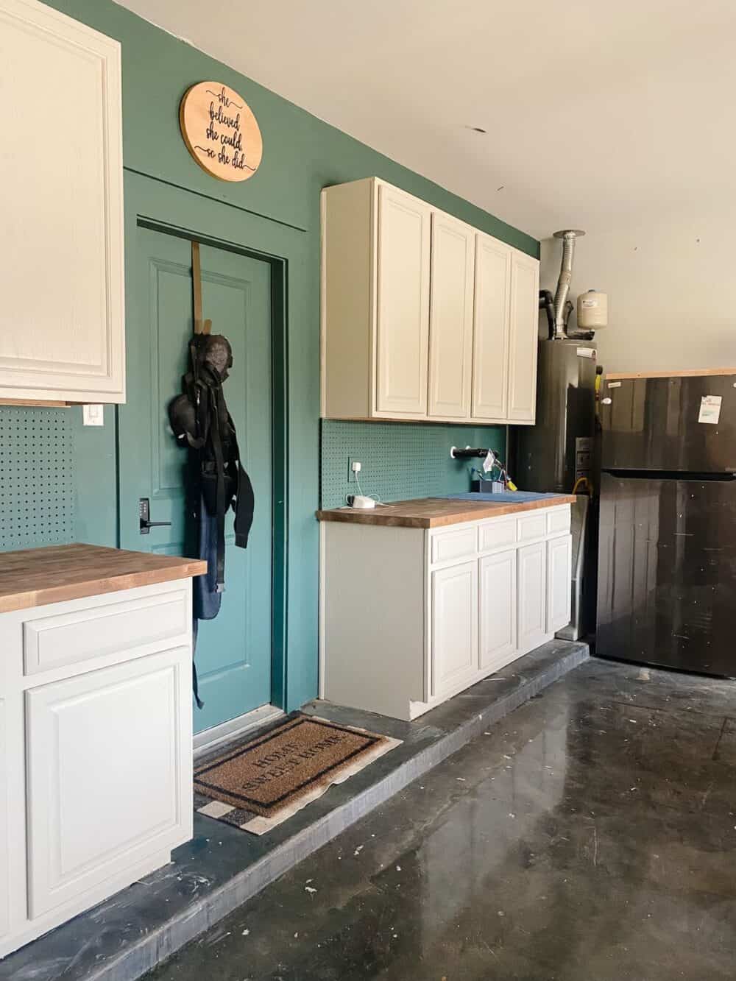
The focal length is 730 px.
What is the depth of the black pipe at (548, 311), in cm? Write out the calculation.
Edges: (544, 289), (548, 339)
Real size: about 34.3 cm
Size in the image = sqrt((548 - 544)^2 + (339 - 289)^2) = 50 px
Depth = focal length * real size / size in the image = 730 * 34.3 / 50 = 500.8 cm
